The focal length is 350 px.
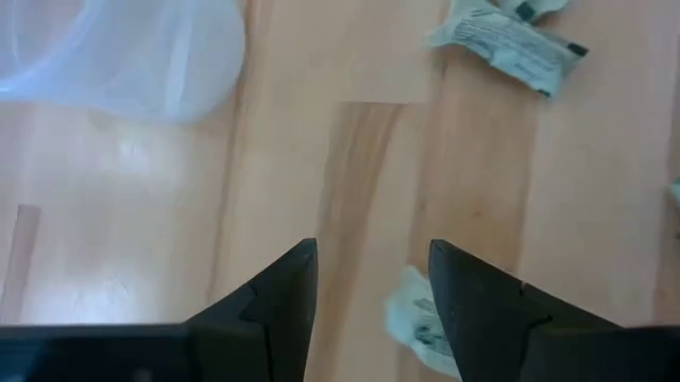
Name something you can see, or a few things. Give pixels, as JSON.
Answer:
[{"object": "translucent cup", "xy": [122, 48]}]

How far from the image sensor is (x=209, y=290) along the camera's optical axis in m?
0.18

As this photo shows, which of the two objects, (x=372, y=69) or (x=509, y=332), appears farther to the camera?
(x=372, y=69)

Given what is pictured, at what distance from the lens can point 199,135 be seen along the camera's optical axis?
0.614 feet

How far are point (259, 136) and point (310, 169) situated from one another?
0.03 metres

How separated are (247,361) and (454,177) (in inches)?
4.59

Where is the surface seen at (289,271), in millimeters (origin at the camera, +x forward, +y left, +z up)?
(81, 13, -18)

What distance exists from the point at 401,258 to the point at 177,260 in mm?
120

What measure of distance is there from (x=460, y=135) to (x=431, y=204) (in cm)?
3.1

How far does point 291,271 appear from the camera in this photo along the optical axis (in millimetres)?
81

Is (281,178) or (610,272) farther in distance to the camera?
(281,178)

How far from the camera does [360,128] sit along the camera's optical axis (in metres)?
0.16

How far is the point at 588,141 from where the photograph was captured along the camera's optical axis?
5.09 inches

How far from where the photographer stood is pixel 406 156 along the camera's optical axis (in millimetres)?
151

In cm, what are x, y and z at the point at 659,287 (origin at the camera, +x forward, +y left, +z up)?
(11.9, -11.1, -3.3)

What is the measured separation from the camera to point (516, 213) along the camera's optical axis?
0.444 ft

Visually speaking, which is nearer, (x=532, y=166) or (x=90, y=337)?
(x=90, y=337)

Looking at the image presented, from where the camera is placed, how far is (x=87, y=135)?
21.5 centimetres
